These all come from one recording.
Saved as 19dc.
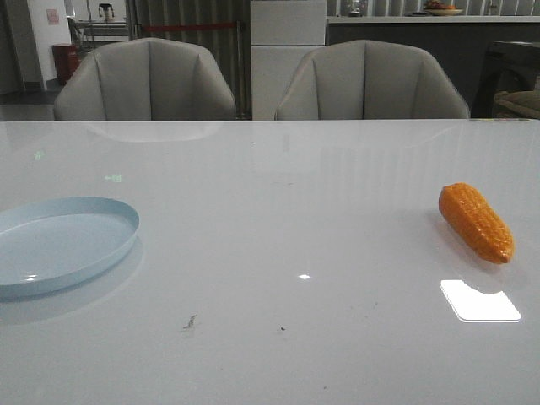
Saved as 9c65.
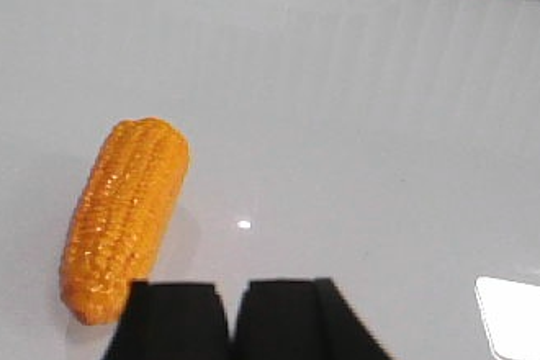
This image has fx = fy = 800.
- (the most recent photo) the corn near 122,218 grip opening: 42 millimetres
